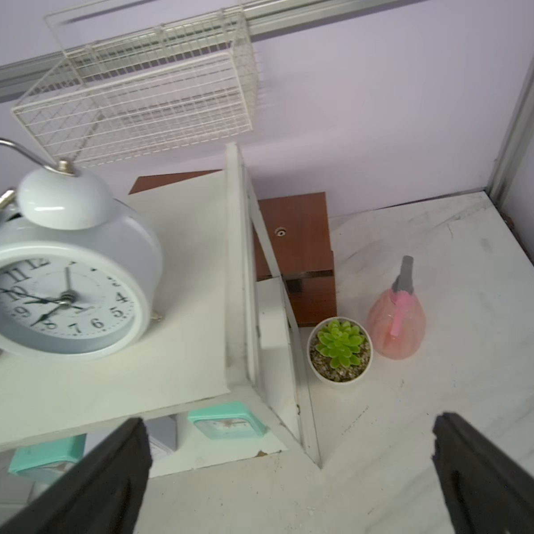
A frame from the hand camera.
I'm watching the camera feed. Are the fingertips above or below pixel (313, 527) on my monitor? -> above
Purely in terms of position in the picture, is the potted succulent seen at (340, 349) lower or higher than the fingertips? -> higher
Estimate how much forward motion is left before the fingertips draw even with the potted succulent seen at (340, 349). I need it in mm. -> 243mm
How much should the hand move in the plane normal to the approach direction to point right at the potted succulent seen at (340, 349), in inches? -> 2.6in right, then 7.3in down
